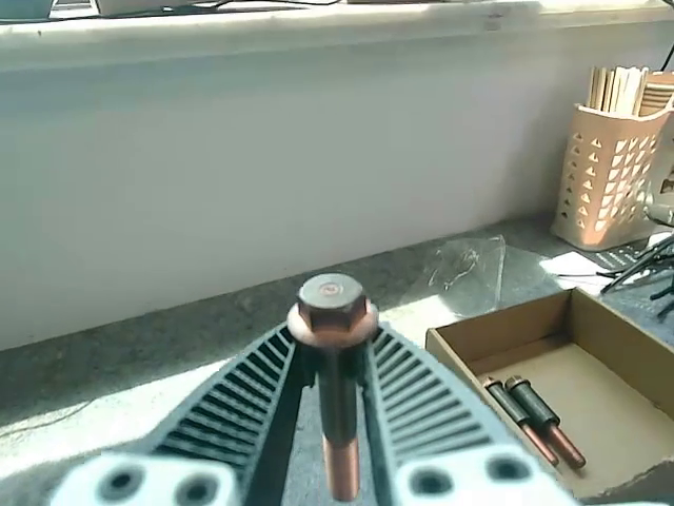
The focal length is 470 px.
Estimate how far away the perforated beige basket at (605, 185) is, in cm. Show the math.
Physical span ~ 15.7 cm
Edges: (600, 249), (618, 116)
Apparent span = sqrt((618 - 600)**2 + (249 - 116)**2) = 134 px
Distance = focal length * physical span / apparent span = 470 * 15.7 / 134 = 55.1 cm
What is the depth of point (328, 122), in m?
0.48
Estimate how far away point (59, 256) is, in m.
0.43
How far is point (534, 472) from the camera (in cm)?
7.2
